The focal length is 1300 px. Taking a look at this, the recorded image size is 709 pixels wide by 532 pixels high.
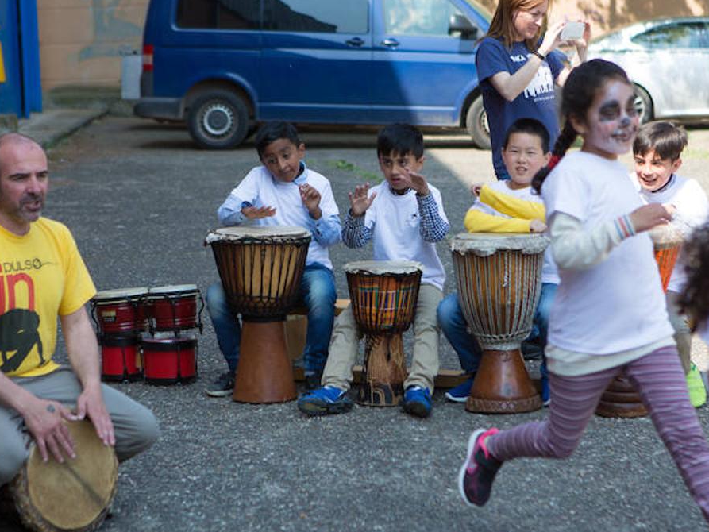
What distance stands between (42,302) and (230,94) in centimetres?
1076

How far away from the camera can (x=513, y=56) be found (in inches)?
229

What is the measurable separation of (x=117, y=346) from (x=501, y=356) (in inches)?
67.4

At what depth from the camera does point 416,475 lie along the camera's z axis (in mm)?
4498

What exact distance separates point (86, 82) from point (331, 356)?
1497 cm

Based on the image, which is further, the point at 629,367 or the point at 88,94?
the point at 88,94

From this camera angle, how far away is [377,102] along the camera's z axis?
14537 mm

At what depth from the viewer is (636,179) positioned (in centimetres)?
545

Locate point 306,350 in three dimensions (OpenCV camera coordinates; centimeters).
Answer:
(-21, 37, 568)

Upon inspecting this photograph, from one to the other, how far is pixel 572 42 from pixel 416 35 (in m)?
8.79

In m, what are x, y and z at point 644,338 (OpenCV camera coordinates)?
(0.81, 0.20, 3.59)

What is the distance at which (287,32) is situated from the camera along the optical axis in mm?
14429

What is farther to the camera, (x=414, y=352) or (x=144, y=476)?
(x=414, y=352)

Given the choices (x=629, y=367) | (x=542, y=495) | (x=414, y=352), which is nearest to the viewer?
(x=629, y=367)

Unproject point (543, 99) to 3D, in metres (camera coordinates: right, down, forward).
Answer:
(0.86, -0.76, 5.91)

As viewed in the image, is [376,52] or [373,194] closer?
[373,194]

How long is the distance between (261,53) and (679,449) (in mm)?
11402

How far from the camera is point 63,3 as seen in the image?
1937cm

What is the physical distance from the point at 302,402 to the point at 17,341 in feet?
4.87

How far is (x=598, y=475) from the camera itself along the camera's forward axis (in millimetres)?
4459

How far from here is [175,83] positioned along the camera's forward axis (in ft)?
47.9

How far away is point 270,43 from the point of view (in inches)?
569

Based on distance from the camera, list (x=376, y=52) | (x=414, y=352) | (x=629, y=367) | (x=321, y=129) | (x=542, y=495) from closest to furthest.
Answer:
(x=629, y=367) → (x=542, y=495) → (x=414, y=352) → (x=376, y=52) → (x=321, y=129)
